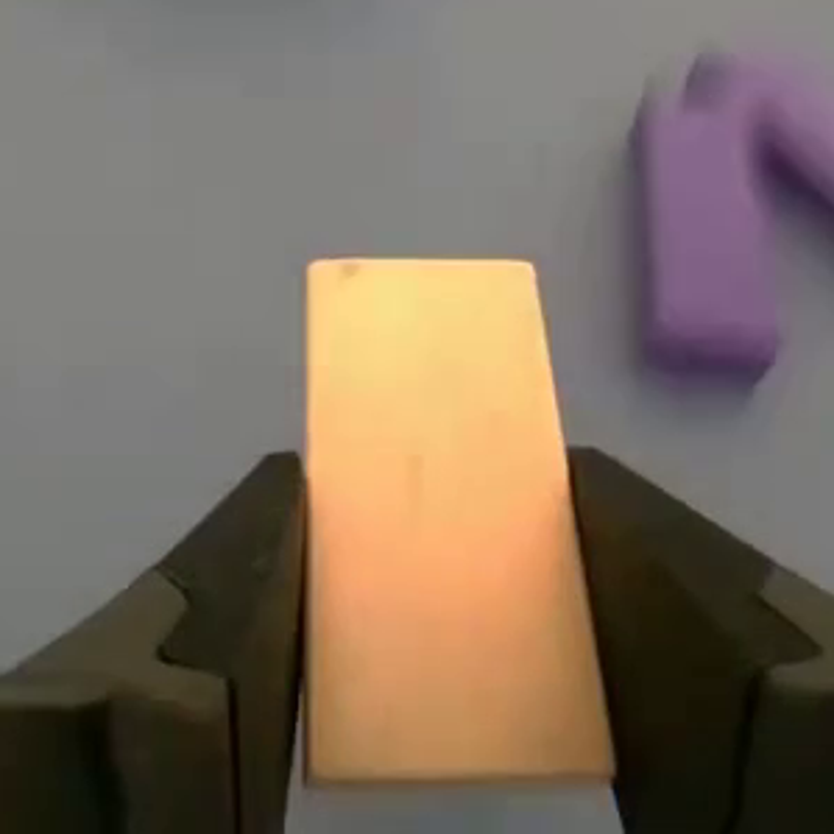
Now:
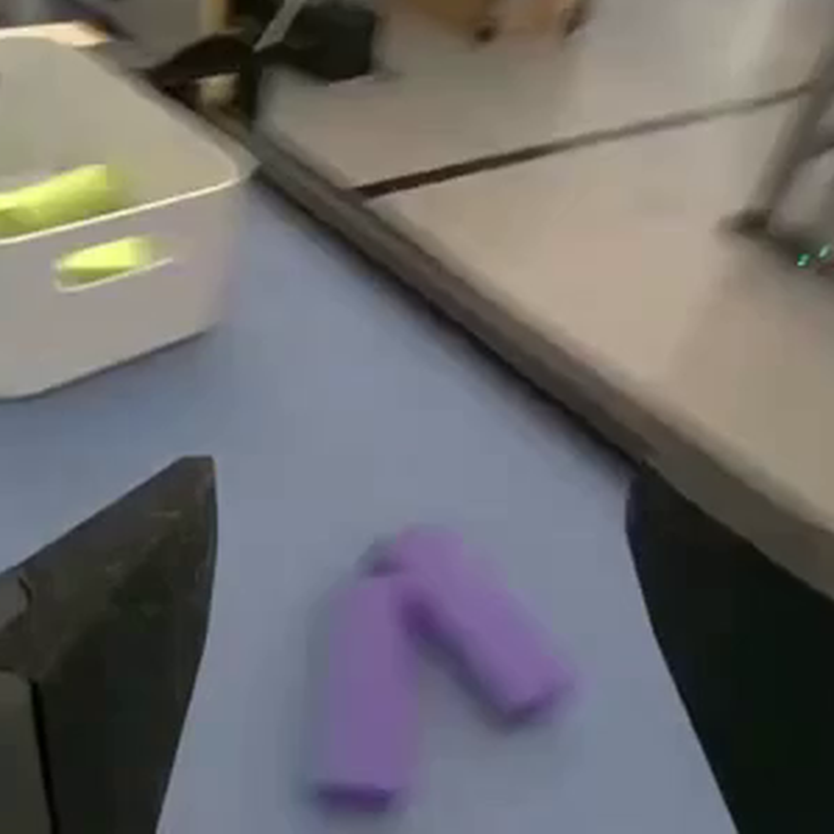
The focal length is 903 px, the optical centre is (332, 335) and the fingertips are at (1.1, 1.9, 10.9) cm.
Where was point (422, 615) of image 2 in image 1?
[778, 150]
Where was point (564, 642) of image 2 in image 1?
out of view
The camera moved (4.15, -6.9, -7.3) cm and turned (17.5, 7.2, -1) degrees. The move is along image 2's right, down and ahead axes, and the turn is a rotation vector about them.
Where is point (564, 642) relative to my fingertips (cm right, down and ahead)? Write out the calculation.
Same point in image 1: out of view, so can't triangulate
Depth ~ 31.1 cm
Right of the camera = (x - centre x) * depth / focal length = (564 - 332) * 31.1 / 903 = 8.0 cm
Down from the camera = (y - centre y) * depth / focal length = (642 - 335) * 31.1 / 903 = 10.6 cm
Offset = (right, down, depth) - fingertips = (8.0, 10.6, 31.1) - (1.1, 1.9, 10.9) = (6.9, 8.7, 20.2) cm
Between the fingers? no
